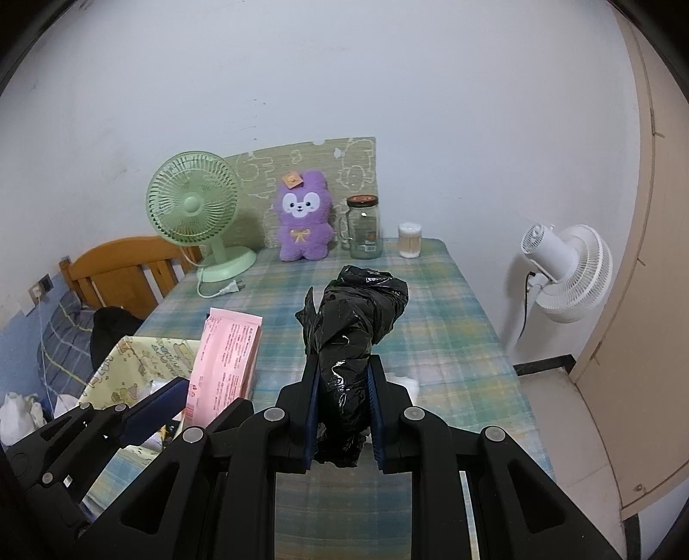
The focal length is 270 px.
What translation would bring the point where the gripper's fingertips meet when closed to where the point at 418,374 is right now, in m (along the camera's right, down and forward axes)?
(0.101, 0.068, 0.206)

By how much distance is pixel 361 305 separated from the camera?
0.118 meters

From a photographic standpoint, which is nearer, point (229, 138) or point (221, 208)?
point (221, 208)

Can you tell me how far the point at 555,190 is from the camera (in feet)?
1.890

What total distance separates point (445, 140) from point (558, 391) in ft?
4.094

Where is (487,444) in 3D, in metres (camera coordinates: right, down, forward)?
(0.042, 0.043, 0.060)

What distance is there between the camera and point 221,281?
60.2cm

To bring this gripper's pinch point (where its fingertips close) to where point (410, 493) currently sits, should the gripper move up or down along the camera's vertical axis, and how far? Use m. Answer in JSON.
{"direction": "down", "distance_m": 0.160}

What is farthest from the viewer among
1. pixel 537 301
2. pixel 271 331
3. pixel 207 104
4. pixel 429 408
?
pixel 537 301

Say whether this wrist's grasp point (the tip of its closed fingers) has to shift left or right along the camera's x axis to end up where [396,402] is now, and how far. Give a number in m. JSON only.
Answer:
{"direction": "right", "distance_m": 0.018}

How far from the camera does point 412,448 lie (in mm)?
67

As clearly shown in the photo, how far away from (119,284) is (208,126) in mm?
744

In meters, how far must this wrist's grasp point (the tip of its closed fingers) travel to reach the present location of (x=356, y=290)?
0.040

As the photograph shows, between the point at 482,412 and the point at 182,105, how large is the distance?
3.088 feet

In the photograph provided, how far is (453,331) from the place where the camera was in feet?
1.289

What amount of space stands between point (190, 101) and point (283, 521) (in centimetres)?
89.3

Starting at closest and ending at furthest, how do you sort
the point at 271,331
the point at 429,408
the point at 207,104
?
the point at 429,408 → the point at 271,331 → the point at 207,104

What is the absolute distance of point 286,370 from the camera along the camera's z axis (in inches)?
14.30

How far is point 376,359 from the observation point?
4.24 inches

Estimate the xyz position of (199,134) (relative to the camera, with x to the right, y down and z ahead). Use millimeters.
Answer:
(-393, -444, 551)

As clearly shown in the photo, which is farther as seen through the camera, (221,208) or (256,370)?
(221,208)

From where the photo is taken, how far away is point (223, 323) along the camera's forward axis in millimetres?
144

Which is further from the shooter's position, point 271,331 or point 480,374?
point 271,331

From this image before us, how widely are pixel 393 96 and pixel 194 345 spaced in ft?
2.168

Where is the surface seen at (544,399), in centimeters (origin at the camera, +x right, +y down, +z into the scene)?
(96.5, 49.3, 91.9)

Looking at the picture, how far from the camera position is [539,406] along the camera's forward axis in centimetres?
90.3

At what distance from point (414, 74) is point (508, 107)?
0.894ft
